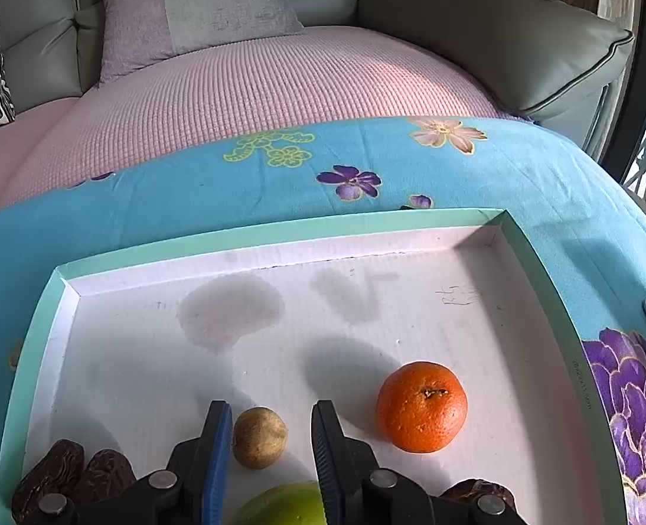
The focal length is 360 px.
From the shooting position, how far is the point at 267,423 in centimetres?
13.5

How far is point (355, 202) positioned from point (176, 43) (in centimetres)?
56.3

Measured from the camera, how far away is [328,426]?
93mm

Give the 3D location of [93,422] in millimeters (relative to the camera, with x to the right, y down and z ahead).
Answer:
(-120, 82, 149)

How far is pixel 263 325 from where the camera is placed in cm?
19.0

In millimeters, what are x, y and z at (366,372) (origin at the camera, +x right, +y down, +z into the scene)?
(22, 53, 172)

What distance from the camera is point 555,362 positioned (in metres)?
0.163

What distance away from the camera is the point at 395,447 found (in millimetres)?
147

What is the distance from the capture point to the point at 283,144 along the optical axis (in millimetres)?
319

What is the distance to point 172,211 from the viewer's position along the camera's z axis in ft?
0.858

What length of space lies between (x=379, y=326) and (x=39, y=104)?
0.995 m

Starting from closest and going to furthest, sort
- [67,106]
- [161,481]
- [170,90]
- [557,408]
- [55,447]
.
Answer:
[161,481] → [55,447] → [557,408] → [170,90] → [67,106]

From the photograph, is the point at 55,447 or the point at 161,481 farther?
the point at 55,447

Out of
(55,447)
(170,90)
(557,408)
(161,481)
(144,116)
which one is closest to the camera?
(161,481)

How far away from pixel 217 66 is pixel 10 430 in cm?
54.1

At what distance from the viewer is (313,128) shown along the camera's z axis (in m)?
0.339

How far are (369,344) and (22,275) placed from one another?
0.926ft

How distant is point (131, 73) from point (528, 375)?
750 millimetres

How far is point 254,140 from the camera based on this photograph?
32.8cm

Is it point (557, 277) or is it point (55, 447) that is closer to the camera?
point (55, 447)

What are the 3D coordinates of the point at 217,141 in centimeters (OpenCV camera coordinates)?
(-9.9, -12.2, 33.4)

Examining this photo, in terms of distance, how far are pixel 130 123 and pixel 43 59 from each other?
619 millimetres

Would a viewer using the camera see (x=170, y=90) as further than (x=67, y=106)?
No
